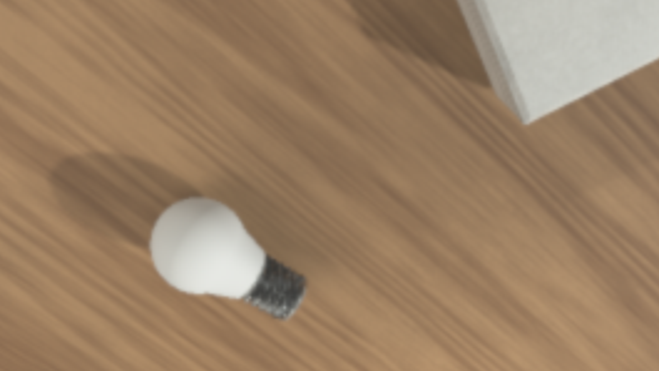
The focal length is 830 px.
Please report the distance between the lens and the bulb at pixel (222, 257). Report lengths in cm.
17.1 centimeters
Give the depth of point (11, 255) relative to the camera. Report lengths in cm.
18.6 centimeters
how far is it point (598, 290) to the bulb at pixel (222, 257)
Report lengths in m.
0.094 meters
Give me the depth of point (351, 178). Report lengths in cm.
18.8 centimeters
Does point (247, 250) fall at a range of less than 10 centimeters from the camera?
No
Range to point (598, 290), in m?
0.207 meters
